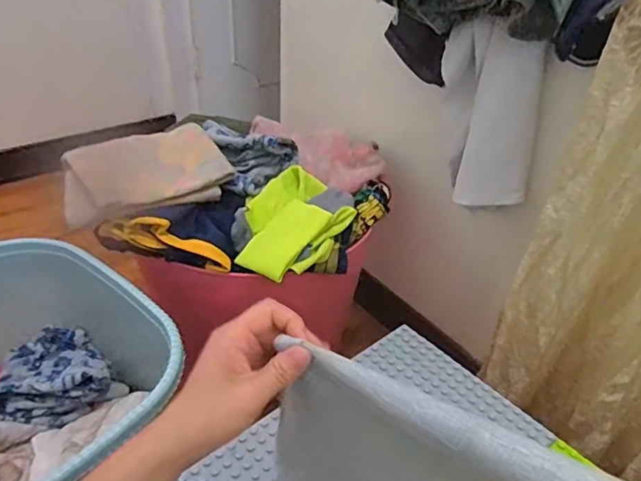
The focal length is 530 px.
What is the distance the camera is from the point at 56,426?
757 millimetres

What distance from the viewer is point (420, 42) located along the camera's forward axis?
0.839 meters

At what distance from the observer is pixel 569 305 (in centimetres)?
73.6

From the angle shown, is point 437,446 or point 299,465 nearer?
point 437,446

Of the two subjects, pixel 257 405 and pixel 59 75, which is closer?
pixel 257 405

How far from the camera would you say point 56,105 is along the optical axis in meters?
1.696

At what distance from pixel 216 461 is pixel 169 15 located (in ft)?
4.726

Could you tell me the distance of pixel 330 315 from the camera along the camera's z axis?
0.836m

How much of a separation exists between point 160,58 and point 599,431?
156.8cm

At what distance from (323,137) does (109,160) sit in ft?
1.248

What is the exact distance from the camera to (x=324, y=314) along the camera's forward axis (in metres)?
0.819

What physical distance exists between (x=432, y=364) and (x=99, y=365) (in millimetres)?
520

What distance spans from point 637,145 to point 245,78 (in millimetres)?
1387

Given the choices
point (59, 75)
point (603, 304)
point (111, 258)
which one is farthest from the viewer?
point (59, 75)

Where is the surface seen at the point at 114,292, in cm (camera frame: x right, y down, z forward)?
(-35.2, 9.2, 92.3)

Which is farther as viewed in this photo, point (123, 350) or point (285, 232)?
point (123, 350)

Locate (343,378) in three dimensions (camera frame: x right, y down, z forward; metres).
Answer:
(0.017, 0.098, 0.368)

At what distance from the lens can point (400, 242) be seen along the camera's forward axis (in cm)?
110.1

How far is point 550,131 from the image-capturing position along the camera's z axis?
746 mm

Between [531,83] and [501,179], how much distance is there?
0.136 m

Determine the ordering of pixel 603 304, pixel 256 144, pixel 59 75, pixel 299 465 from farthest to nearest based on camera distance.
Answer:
1. pixel 59 75
2. pixel 256 144
3. pixel 603 304
4. pixel 299 465

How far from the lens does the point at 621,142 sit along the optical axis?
600 mm

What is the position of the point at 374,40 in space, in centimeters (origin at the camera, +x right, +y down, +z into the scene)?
(10.6, -37.6, 105.2)
